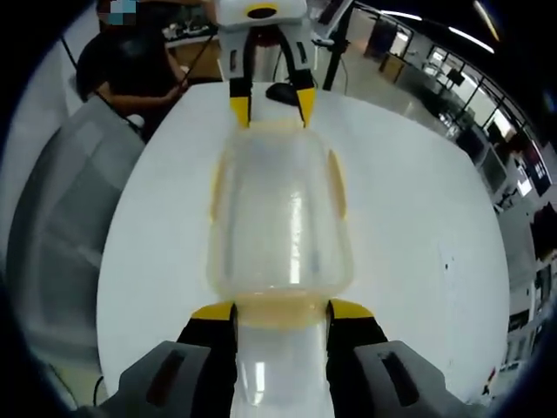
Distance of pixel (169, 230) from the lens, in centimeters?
21.3
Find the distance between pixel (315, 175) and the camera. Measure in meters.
0.238
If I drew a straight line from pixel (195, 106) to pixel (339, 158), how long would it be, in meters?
0.343
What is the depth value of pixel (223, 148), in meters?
0.286
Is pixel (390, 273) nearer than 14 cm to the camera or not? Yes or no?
no
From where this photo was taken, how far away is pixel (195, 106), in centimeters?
34.4
